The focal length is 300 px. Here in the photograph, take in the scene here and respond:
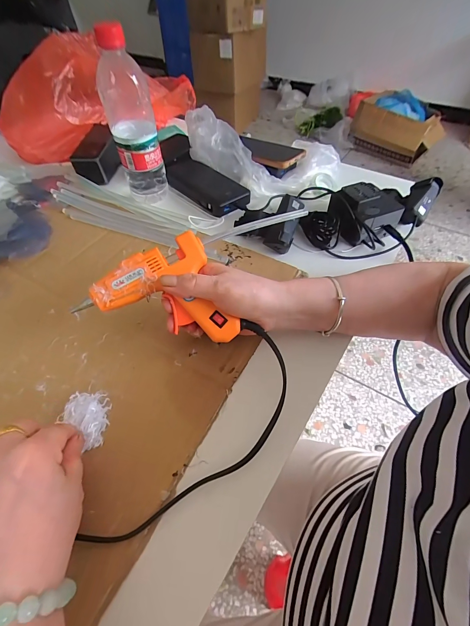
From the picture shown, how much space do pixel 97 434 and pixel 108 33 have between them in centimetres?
44.7

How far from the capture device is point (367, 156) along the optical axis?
2.249 m

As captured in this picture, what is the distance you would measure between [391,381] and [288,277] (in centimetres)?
94.8

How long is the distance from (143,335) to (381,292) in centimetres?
25.7

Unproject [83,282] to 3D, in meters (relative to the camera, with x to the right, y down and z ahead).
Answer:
(-0.198, -0.040, 0.387)

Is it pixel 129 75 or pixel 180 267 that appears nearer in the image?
pixel 180 267

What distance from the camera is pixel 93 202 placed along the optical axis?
1.608ft

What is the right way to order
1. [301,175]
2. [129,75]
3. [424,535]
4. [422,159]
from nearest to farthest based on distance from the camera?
[424,535] < [129,75] < [301,175] < [422,159]

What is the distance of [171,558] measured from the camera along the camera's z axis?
222mm

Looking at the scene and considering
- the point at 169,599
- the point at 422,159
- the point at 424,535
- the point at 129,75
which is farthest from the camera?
the point at 422,159

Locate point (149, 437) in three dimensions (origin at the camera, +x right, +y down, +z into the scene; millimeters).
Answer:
(-78, 113, 270)

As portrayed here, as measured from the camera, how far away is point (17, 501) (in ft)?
0.566

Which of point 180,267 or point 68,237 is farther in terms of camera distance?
point 68,237

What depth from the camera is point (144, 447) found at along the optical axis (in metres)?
0.264

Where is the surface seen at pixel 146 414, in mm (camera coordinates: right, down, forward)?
(-84, 97, 281)

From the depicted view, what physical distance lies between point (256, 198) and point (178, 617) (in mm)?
510

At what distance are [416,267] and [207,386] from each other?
25.3cm

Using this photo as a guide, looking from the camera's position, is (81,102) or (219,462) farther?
(81,102)

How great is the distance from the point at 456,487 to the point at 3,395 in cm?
38.3

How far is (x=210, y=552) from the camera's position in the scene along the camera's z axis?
0.737ft

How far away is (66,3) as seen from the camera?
0.686 metres

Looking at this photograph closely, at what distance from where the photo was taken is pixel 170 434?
0.893ft

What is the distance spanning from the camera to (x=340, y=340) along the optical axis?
1.072ft
